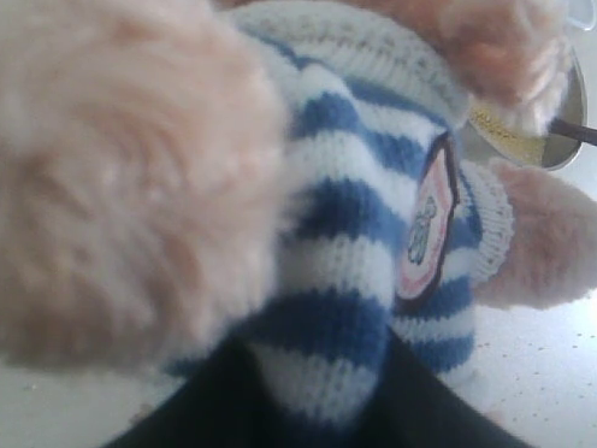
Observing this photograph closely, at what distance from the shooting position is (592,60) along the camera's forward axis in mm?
538

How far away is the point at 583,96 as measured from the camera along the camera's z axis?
1.221 ft

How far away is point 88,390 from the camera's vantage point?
0.761 ft

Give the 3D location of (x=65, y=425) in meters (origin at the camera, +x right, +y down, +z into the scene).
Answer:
(-0.087, 0.075, 0.225)

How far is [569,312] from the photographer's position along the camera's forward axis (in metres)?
0.417

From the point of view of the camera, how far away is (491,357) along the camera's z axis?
1.192ft

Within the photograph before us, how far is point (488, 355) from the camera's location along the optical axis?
362 millimetres

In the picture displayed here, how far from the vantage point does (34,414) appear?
0.726 ft

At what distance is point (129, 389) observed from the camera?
23.9cm

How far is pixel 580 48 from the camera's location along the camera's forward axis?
53.2 centimetres
